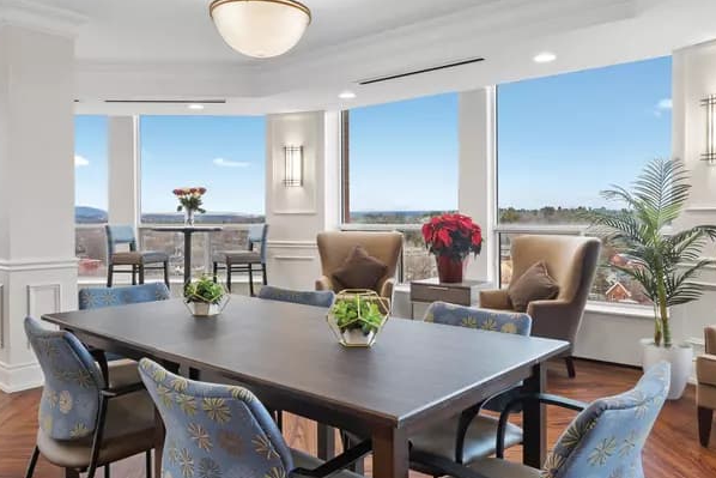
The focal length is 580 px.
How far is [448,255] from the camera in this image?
16.3 ft

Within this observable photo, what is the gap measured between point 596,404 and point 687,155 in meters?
3.66

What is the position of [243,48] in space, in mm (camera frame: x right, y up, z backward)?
(-595, 992, -2961)

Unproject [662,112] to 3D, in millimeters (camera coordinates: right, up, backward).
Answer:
(2423, 1014, -4624)

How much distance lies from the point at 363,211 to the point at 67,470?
14.9 feet

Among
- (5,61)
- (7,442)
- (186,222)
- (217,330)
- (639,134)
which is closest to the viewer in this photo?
(217,330)

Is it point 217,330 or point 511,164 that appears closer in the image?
point 217,330

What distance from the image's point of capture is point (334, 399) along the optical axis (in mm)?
1384

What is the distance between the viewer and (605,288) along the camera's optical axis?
16.2ft

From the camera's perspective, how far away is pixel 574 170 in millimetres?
5192

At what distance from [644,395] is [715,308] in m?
3.36

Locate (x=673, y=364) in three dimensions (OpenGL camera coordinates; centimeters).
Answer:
(203, -81, -382)

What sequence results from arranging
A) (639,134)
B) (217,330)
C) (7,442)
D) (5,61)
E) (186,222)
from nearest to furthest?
(217,330), (7,442), (5,61), (639,134), (186,222)

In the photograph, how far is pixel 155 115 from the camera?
6856 mm

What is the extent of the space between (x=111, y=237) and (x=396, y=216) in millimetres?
3133

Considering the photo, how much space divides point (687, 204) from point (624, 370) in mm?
1359

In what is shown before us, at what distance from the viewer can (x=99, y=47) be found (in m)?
4.96

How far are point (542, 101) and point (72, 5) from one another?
3.99m

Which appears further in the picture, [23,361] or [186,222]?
[186,222]

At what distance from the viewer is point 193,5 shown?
157 inches

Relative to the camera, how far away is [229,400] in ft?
4.10

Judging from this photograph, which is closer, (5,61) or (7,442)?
(7,442)

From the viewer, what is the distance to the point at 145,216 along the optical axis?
6.98 meters
